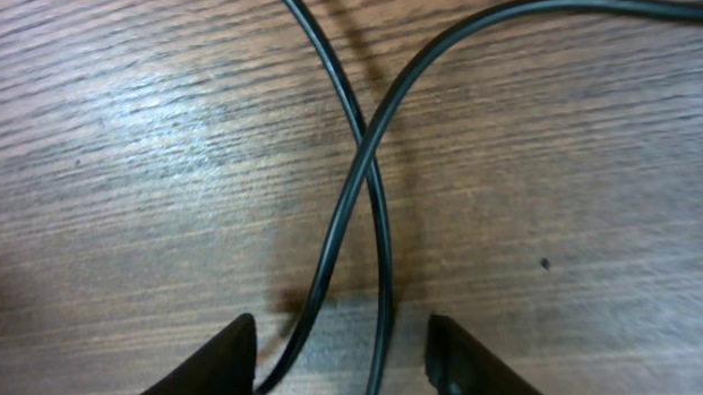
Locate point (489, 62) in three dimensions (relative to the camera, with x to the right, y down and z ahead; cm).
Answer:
(3.1, -3.0, 8.3)

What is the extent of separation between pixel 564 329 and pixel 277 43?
0.334 feet

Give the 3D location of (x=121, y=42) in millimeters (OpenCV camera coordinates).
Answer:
(-59, -40, 93)

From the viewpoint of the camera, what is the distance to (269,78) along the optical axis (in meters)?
0.09

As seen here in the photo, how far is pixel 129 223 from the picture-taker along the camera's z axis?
10.4cm

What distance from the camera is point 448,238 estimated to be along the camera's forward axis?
0.09m

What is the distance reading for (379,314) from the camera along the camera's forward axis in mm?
98

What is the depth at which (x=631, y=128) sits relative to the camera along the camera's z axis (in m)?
0.08

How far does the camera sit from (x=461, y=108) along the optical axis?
8.6 cm

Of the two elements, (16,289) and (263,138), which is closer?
(263,138)

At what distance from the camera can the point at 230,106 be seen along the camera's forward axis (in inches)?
3.65

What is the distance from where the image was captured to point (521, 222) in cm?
9.0

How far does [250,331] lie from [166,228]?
0.129 feet

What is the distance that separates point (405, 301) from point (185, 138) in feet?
0.24

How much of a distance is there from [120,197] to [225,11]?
59 millimetres

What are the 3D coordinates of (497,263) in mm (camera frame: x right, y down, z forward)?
(37, 17, 93)

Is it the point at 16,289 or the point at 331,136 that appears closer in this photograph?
the point at 331,136

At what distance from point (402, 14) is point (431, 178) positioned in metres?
0.04

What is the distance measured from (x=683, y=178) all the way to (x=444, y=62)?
0.06 m

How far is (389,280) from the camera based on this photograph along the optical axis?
95mm
